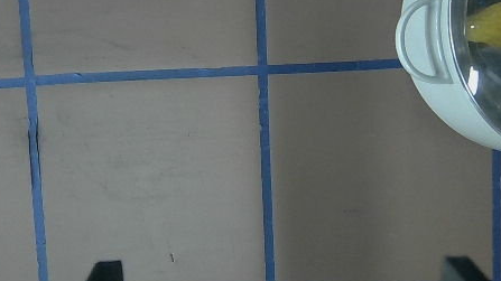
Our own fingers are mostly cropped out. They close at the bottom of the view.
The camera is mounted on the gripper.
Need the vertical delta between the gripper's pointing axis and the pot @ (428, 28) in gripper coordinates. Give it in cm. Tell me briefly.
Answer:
You need 7.5 cm up.
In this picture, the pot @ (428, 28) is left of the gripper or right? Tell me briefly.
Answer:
Confirmed: right.
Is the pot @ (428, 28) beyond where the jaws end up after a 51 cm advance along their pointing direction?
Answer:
no
